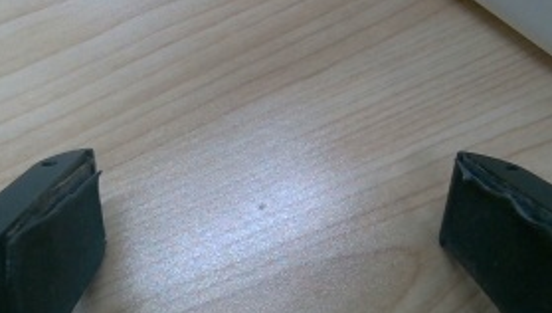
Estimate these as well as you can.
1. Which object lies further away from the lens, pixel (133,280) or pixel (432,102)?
pixel (432,102)
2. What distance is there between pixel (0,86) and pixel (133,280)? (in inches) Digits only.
2.8
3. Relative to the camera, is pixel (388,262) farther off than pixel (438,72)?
no
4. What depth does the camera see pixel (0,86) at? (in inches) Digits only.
4.8
